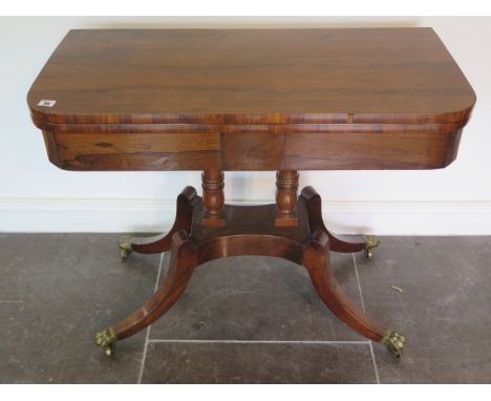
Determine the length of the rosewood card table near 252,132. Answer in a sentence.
Based on the photo, the length of the rosewood card table near 252,132 is estimated at 0.86 m.
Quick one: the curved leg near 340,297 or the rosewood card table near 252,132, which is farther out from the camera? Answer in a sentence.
Of the rosewood card table near 252,132 and the curved leg near 340,297, the more distant from the viewpoint is the curved leg.
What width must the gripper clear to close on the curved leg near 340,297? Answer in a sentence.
The true width of the curved leg near 340,297 is 0.05 m.
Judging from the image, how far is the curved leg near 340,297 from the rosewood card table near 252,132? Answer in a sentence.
The Euclidean distance from the curved leg near 340,297 to the rosewood card table near 252,132 measures 0.58 m.
